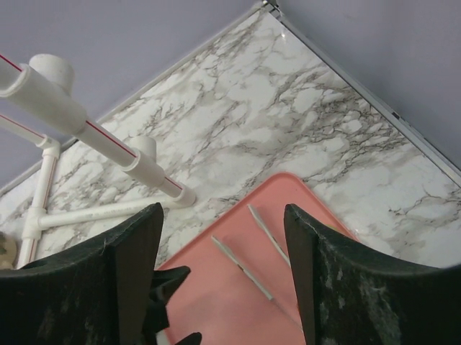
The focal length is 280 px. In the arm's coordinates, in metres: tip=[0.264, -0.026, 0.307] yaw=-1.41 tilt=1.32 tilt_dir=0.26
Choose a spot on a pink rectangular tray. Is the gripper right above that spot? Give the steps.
Pink rectangular tray: pixel (218, 303)
Where the gripper would land: (302, 270)
Offset right in the picture ≈ -0.128 m
Offset up in the picture ≈ -0.042 m
Picture right, in the arm's axes = (cos(yaw), sin(yaw)) = (cos(-1.41), sin(-1.41)) = (0.160, -0.987)
Picture up, in the arm's axes = (-sin(yaw), cos(yaw)) = (0.987, 0.160)
Move = offset right × picture right + offset up × picture up = -0.128 × (0.160, -0.987) + (-0.042) × (0.987, 0.160) = (-0.062, 0.120) m
Target = tip + move = (0.264, -0.026) + (-0.062, 0.120) = (0.202, 0.094) m
Length of the move = √((-0.062)² + 0.120²) = 0.135 m
Lined up (within 0.02 m)? 0.135 ≥ 0.02, so no
